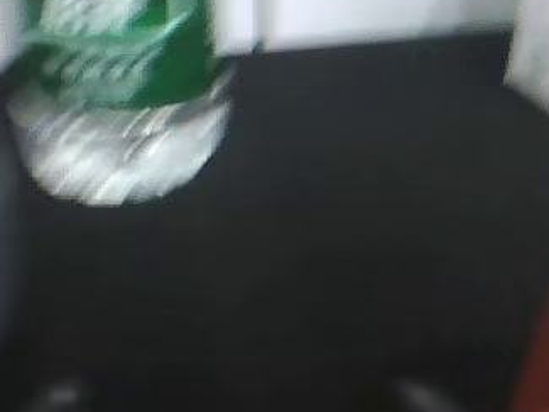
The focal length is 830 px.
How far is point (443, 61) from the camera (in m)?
0.303
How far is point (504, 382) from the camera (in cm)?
16.5
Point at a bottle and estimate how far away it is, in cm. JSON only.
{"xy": [120, 105], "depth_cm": 22.1}
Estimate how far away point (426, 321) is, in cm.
18.1
